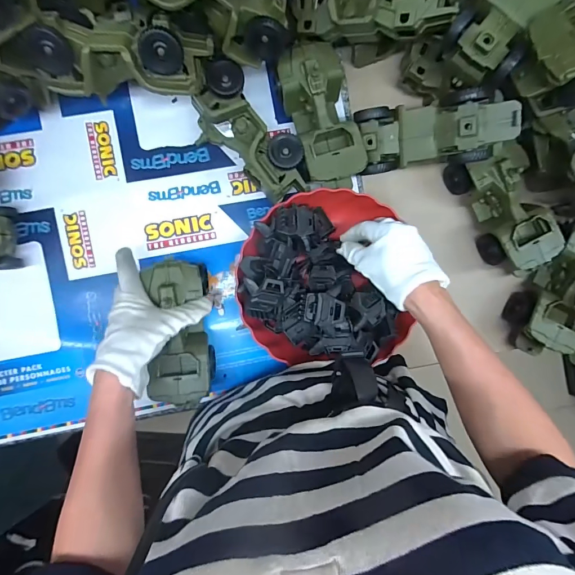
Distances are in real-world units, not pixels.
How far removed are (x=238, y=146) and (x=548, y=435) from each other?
0.458 meters

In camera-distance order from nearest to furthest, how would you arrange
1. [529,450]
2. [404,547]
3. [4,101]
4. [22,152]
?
[404,547]
[529,450]
[4,101]
[22,152]

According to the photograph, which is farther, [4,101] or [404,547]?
[4,101]

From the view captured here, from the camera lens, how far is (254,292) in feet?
1.480

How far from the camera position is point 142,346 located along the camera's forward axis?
393 mm

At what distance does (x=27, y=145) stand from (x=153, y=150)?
16.7 cm

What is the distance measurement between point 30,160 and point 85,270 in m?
0.167

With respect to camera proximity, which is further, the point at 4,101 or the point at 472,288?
the point at 472,288

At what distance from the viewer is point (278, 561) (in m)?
0.179

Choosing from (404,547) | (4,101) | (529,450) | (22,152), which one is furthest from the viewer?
(22,152)

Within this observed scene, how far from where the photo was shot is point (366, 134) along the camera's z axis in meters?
0.469

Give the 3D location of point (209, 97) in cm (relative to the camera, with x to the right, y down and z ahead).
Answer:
(-9.8, -23.8, 45.8)

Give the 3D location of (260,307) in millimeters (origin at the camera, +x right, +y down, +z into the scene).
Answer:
(-35, 25, 470)

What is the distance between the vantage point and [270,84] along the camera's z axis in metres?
0.522

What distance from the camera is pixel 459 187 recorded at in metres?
0.514

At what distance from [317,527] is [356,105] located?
0.520m

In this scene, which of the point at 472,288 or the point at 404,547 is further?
the point at 472,288

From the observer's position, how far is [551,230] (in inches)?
18.90

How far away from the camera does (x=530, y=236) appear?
501 millimetres

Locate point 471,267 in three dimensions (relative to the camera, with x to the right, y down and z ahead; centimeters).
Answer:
(27.9, -3.0, 55.7)

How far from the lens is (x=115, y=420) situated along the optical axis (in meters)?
0.363

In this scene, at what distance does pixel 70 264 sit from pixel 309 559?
1.582 feet
